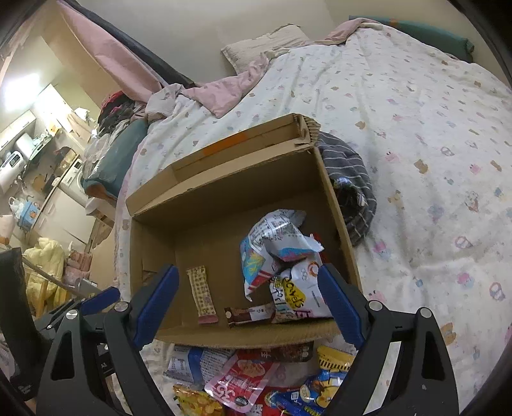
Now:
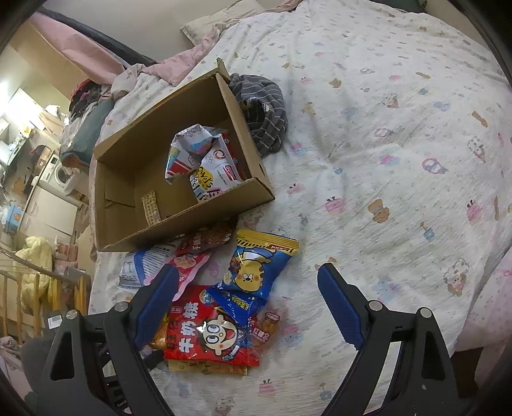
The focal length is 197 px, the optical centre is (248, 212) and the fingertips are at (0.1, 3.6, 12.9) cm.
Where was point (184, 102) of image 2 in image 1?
[264, 172]
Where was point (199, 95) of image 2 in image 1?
[285, 167]
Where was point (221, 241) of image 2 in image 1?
[298, 356]
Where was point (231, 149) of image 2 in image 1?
[324, 256]
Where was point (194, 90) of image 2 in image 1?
[281, 162]
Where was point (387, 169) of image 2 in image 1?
[462, 292]
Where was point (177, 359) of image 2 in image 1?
out of view
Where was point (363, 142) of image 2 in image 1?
[444, 252]
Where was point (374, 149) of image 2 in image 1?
[453, 263]
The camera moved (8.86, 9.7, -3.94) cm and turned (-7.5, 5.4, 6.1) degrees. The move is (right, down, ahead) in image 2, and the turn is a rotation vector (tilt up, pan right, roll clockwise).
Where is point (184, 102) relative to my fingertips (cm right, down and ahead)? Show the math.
Same point in image 1: (264, 172)
Lens distortion: too large to triangulate
Estimated depth ≈ 26.0 cm
Right of the camera ≈ -9.8 cm
Down from the camera ≈ -17.1 cm
Offset = (right, down, depth) - fingertips = (-9.8, -17.1, 26.0) - (0.1, 3.6, 12.9) = (-9.9, -20.7, 13.1) cm
Would the fingertips close on that exact spot? no
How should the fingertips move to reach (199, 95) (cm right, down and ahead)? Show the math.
Same point in image 1: (285, 167)
Lens distortion: too large to triangulate
Estimated depth ≈ 25.6 cm
Right of the camera ≈ -7.4 cm
Down from the camera ≈ -17.9 cm
Offset = (right, down, depth) - fingertips = (-7.4, -17.9, 25.6) - (0.1, 3.6, 12.9) = (-7.5, -21.5, 12.7) cm
Would the fingertips close on that exact spot? no
